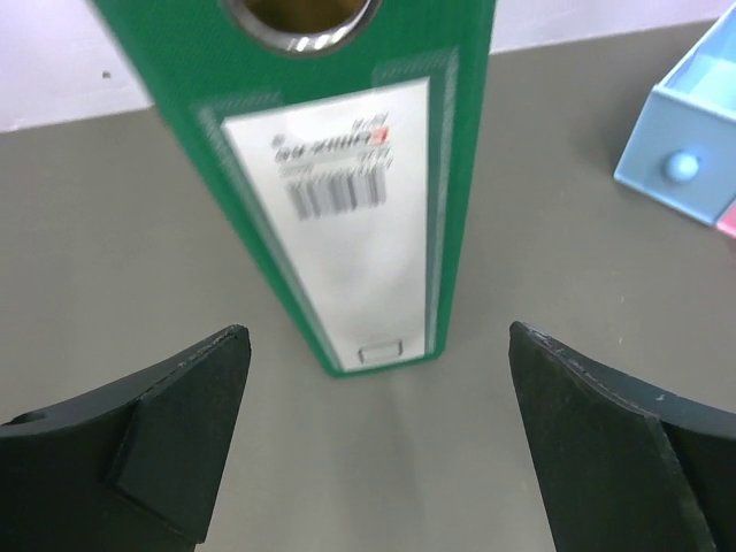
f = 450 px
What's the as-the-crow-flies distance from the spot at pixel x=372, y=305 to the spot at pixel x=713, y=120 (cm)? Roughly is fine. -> Measured point to point, the spot at pixel x=372, y=305 and the spot at pixel x=713, y=120 are 23 centimeters apart.
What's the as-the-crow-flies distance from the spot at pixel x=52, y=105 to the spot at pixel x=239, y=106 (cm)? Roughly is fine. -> Measured point to point, the spot at pixel x=52, y=105 and the spot at pixel x=239, y=106 are 42 centimeters apart.
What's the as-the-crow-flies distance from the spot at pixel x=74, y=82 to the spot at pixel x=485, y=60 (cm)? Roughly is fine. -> Measured point to point, the spot at pixel x=74, y=82 and the spot at pixel x=485, y=60 are 42 centimeters apart.
